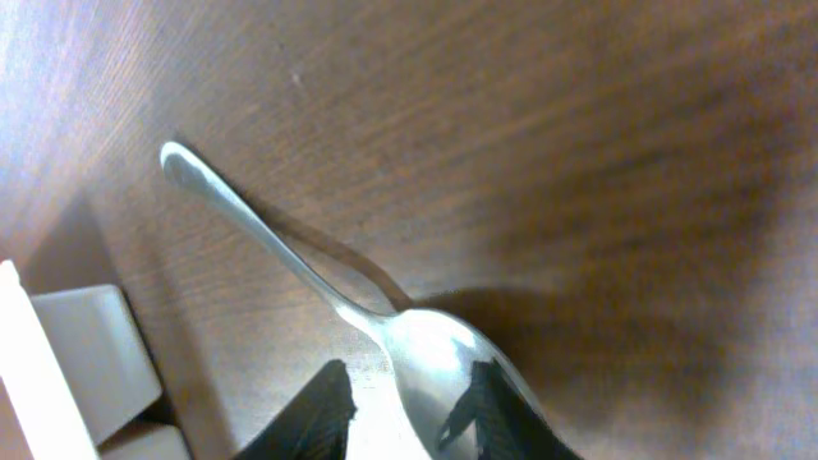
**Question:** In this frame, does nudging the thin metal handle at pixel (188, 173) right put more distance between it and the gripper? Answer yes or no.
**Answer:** No

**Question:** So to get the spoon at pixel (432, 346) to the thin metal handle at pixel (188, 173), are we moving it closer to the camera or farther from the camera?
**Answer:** farther

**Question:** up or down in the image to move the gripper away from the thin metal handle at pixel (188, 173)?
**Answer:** down

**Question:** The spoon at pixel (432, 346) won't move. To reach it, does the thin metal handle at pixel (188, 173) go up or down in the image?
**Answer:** down

